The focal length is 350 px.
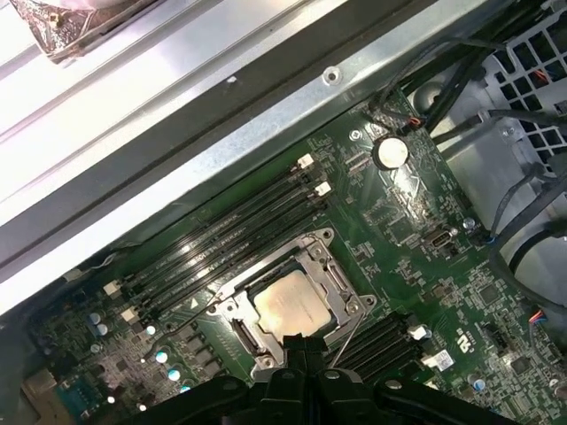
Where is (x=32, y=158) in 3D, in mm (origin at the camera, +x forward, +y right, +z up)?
(259, -188, 43)

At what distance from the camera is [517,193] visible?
10.36 inches

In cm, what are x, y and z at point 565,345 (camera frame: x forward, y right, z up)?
(26.7, 21.8, -9.9)

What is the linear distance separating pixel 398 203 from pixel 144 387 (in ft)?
0.729

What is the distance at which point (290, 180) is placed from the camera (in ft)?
0.787

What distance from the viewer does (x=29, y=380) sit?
217 mm

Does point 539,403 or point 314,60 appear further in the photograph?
point 539,403

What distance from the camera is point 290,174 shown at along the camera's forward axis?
0.777ft

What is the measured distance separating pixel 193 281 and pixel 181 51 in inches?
6.63

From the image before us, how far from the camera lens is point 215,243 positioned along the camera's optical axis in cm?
24.1

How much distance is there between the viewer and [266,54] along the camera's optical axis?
0.088 metres

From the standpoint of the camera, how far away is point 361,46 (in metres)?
0.090

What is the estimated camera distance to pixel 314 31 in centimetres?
8.9

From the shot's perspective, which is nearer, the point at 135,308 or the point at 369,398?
the point at 369,398

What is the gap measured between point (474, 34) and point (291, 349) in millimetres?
229

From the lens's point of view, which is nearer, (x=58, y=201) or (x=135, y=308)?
(x=58, y=201)

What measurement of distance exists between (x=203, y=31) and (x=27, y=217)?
0.716ft

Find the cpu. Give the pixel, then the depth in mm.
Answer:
(297, 305), 239 mm
